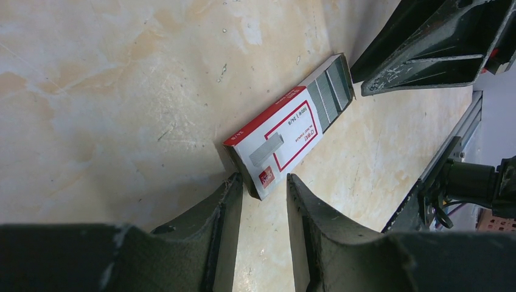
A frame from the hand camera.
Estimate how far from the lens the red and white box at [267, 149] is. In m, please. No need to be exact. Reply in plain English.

In camera coordinates, the red and white box at [267, 149] has a depth of 0.15 m.

